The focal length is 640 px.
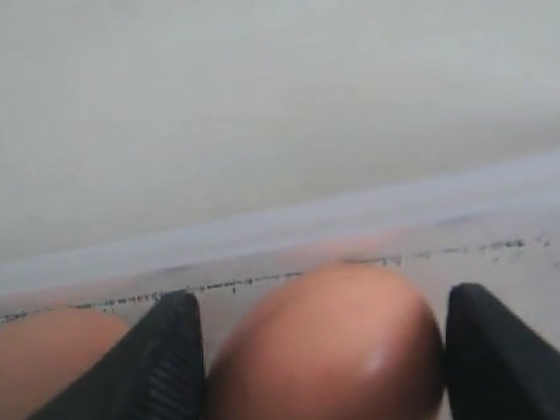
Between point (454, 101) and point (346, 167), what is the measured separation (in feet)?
0.103

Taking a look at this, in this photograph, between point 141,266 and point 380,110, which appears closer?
point 380,110

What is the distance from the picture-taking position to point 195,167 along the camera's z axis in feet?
0.593

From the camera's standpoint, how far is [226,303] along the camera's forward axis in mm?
173

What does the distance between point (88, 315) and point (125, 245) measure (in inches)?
1.52

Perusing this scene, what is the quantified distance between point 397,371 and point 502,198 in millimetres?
57

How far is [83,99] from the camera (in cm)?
20.1

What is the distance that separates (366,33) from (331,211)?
0.155ft

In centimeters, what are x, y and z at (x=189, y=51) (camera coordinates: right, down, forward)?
(-2.6, -4.6, 18.5)

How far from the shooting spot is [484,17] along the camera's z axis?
14.9 cm

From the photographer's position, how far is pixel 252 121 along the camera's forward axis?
0.174 m

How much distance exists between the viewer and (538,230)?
0.142 m

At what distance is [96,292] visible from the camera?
7.59 inches

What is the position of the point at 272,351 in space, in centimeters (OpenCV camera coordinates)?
(-0.1, 2.4, 11.1)

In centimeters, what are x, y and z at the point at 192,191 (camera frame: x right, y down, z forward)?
(-2.4, -0.5, 18.1)

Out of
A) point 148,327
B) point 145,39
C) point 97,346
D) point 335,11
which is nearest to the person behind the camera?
point 148,327

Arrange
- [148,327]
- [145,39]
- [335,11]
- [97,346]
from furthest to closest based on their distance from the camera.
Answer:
1. [145,39]
2. [335,11]
3. [97,346]
4. [148,327]

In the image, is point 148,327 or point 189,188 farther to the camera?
point 189,188

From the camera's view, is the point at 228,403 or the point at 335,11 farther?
the point at 335,11

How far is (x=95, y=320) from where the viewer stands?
0.152m

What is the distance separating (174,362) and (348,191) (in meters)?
0.074

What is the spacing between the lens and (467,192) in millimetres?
149

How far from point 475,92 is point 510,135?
13 millimetres
